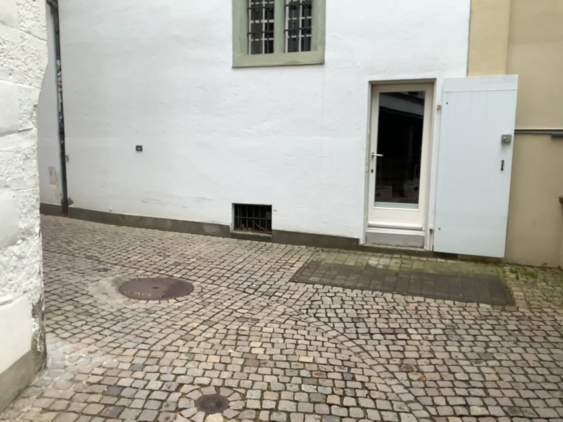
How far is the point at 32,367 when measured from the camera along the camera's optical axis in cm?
281

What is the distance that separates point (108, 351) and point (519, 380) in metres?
2.75

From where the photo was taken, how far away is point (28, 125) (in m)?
2.68

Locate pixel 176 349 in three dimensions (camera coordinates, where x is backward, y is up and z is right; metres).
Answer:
(-3.32, -0.99, -0.72)

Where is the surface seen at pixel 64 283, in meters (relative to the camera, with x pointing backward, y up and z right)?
(-4.52, -0.70, -2.07)

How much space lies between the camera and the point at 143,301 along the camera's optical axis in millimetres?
4238

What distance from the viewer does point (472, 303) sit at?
4.41 m

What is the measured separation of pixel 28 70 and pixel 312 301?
3066mm

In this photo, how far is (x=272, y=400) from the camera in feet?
8.96

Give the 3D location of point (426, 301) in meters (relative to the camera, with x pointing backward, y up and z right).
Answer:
(-4.48, -0.87, 1.45)

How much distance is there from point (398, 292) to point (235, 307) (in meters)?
1.71

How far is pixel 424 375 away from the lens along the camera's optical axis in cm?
307

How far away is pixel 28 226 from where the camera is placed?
2.74m

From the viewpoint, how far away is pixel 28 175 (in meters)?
2.72

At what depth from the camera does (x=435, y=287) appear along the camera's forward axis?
16.1 ft

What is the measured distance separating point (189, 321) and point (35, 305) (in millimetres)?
1294

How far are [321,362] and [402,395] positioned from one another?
612mm
